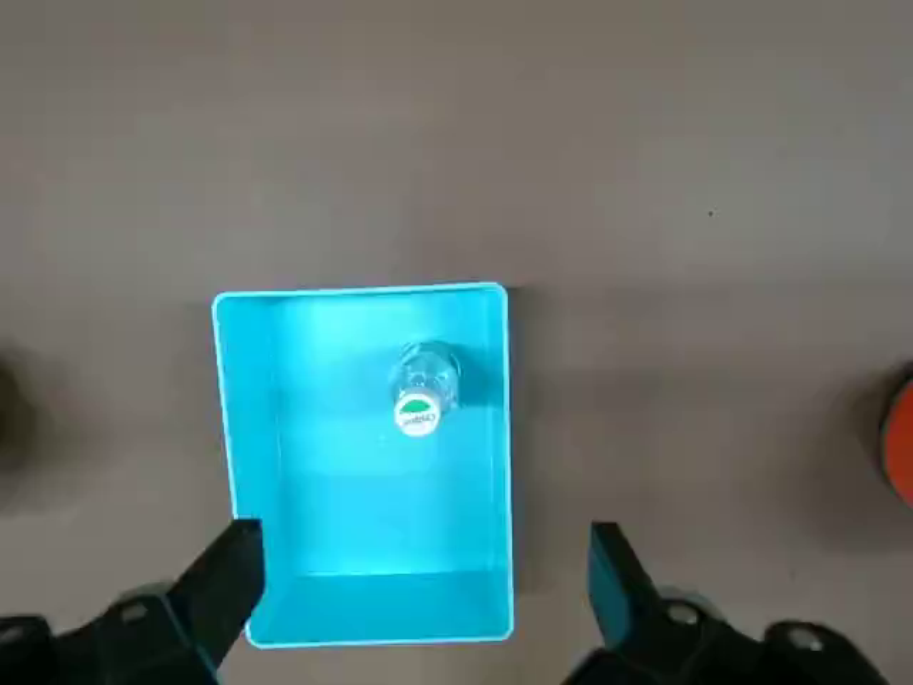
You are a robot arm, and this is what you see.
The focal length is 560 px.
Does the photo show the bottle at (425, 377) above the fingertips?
Yes.
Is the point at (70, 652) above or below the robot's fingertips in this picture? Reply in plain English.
In the picture, the point at (70, 652) is below the robot's fingertips.
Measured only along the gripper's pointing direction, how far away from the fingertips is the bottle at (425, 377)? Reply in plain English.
Projected onto the approach axis, the distance from the fingertips to the bottle at (425, 377) comes to 11.5 in.
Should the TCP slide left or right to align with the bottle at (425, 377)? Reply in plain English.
The side of the gripper that the bottle at (425, 377) is on is the left.
